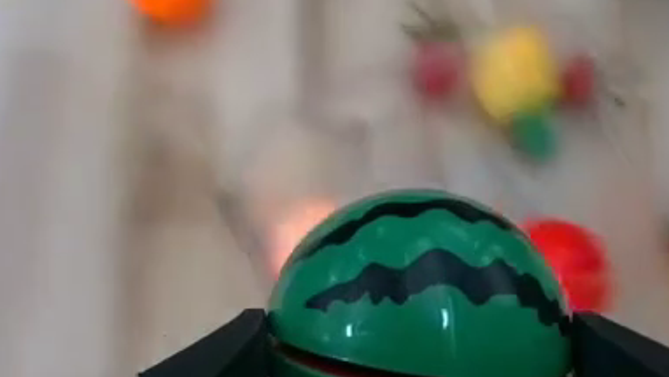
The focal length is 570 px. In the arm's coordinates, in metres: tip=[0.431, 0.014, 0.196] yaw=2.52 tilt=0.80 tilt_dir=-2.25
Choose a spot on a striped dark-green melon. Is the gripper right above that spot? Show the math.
Striped dark-green melon: pixel (419, 346)
Where the gripper would land: (419, 335)
Offset right in the image ≈ -0.003 m
Offset up in the image ≈ -0.008 m
Image right, in the arm's axes = (cos(yaw), sin(yaw)) = (cos(2.52), sin(2.52)) = (-0.813, 0.582)
Image up, in the arm's axes = (-sin(yaw), cos(yaw)) = (-0.582, -0.813)
Move = offset right · image right + offset up · image up = -0.003 · (-0.813, 0.582) + (-0.008) · (-0.582, -0.813) = (0.007, 0.005) m
New position = tip + move = (0.431, 0.014) + (0.007, 0.005) = (0.438, 0.019) m
Distance to move = √(0.007² + 0.005²) = 0.009 m
Lined up (within 0.02 m)? 0.009 < 0.02, so yes
